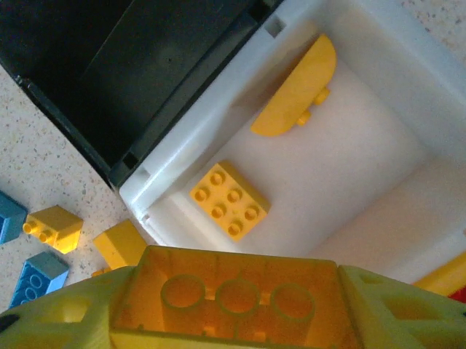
### In image pixel coordinates, with x growing rightward, does the blue brick at pixel (44, 273) have a larger x value than the yellow brick at pixel (223, 194)?
[a] yes
[b] no
b

### Sweeping upward from the bottom border of the picture, would the yellow brick at pixel (223, 194) be reached before the blue brick at pixel (44, 273)?
[a] yes
[b] no
b

### Seen from the camera, which direction should I sweep my arm to get from the blue brick at pixel (44, 273) over to the yellow brick at pixel (223, 194): right or left?
[a] left
[b] right
b

